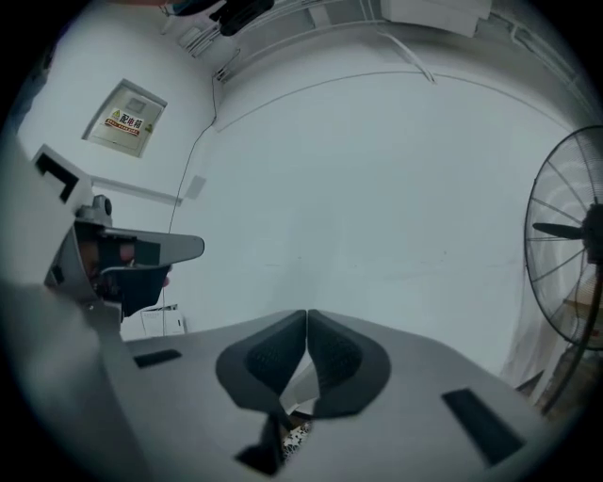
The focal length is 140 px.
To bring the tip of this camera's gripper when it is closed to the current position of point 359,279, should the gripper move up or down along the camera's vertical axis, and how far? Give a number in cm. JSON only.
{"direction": "down", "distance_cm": 10.0}

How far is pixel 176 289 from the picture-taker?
3.062 ft

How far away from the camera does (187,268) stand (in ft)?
2.956

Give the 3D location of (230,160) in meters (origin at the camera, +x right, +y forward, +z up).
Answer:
(-0.517, 0.842, 0.548)

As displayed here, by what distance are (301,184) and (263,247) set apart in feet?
1.149

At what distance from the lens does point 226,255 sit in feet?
2.492

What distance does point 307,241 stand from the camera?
0.603m

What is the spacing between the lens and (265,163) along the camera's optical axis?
0.726 meters

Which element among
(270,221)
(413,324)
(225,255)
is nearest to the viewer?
(413,324)

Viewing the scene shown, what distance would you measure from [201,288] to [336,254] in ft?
3.050

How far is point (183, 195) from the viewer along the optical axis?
839mm

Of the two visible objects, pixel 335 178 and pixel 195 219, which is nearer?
pixel 335 178

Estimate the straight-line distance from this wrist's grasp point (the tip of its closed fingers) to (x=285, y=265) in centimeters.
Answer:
53.1

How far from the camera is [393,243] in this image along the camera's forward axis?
1.597 feet

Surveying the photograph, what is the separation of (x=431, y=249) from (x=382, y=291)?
248 mm

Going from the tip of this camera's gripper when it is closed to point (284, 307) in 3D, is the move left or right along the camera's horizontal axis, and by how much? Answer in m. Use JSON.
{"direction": "left", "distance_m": 0.089}

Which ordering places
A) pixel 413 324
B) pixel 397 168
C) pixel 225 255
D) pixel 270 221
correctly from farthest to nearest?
pixel 225 255 → pixel 270 221 → pixel 397 168 → pixel 413 324

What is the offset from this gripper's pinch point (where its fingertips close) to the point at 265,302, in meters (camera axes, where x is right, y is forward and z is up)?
(-0.187, 0.538, -0.255)

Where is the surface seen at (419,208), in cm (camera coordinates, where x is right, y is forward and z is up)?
(44.5, 45.8, 12.1)

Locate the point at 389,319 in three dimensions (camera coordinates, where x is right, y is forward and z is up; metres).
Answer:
(0.326, 0.459, -0.310)

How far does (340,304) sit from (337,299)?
22 mm

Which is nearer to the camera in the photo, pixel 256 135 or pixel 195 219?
pixel 256 135

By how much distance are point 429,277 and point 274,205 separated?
2.408ft

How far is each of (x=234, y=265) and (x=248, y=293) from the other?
173mm

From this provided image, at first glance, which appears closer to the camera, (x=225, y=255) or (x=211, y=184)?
(x=225, y=255)

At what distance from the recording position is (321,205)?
595 millimetres

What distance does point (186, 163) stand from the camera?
0.837 metres
